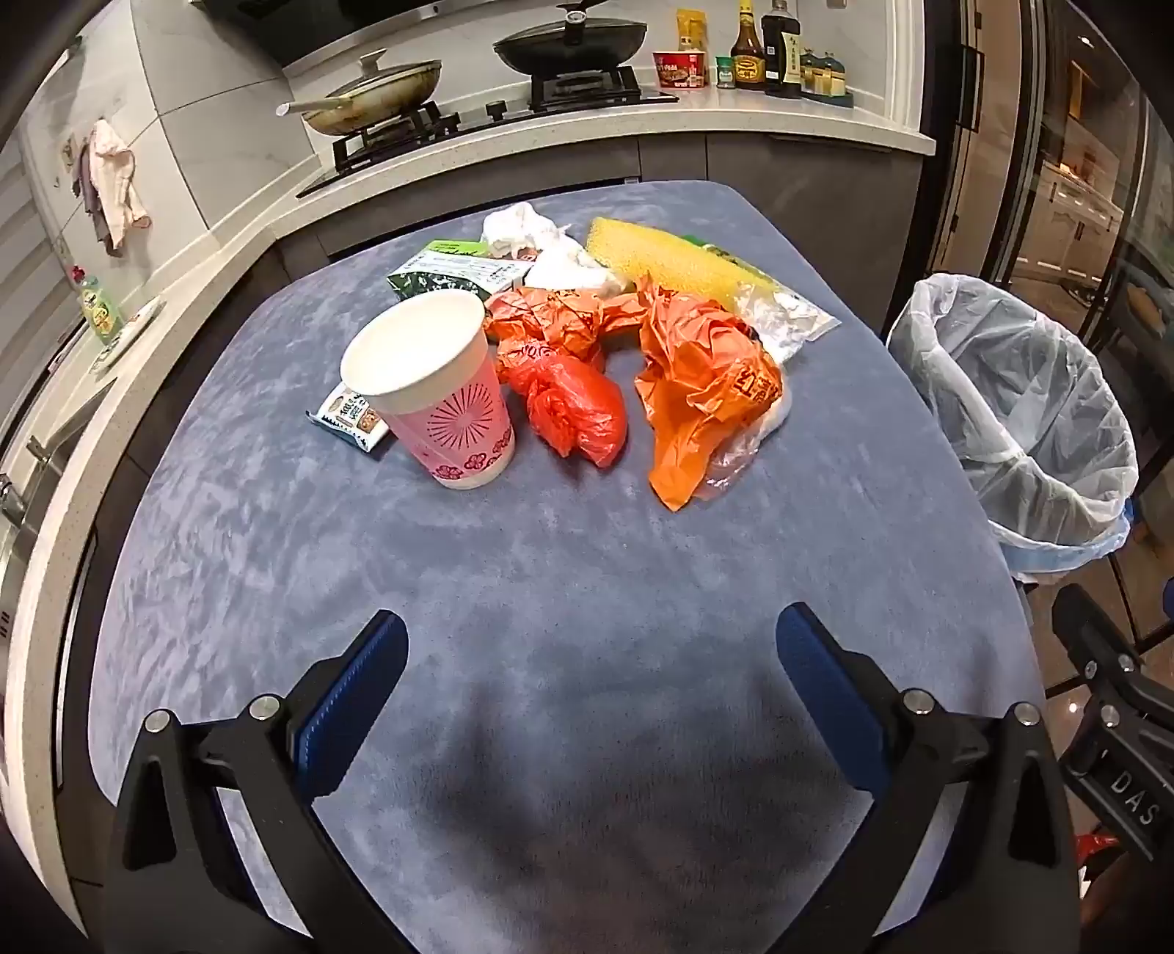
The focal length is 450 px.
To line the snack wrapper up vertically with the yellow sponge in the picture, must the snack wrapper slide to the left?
no
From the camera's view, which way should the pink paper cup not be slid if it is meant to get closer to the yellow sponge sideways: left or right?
left
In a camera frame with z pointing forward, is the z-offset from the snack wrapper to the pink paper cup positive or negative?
negative
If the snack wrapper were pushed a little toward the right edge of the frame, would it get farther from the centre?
no
